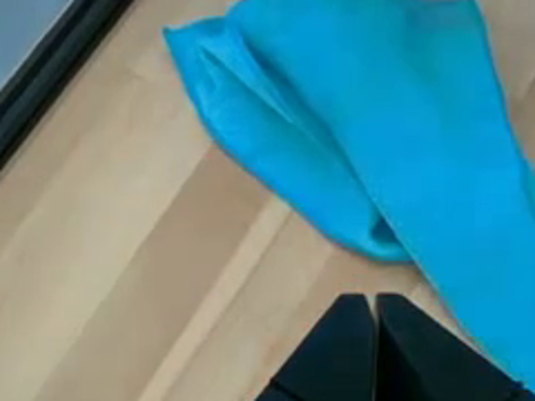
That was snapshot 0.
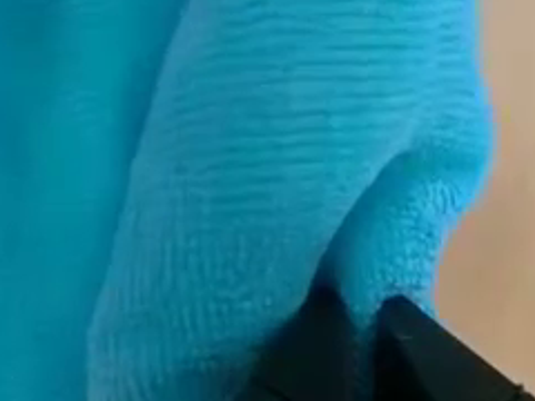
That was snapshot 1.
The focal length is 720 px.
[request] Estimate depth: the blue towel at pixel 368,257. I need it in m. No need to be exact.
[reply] 0.10 meters
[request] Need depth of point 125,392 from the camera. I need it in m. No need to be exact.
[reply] 0.10 meters
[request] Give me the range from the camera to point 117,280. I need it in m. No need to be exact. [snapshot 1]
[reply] 0.10 meters
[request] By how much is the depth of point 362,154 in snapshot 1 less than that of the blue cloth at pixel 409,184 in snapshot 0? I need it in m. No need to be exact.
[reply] 0.29 meters
